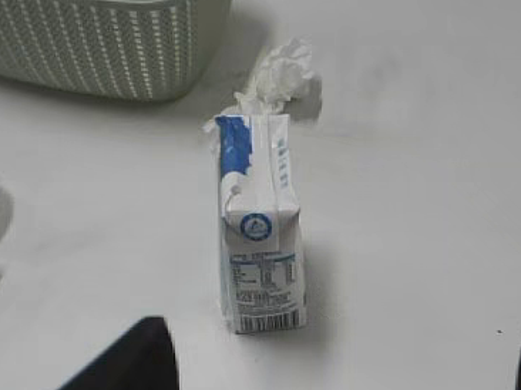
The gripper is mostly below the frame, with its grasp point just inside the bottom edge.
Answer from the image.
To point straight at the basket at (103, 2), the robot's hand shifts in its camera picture up.
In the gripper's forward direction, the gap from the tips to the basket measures 12.2 inches.
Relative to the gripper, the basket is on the left.
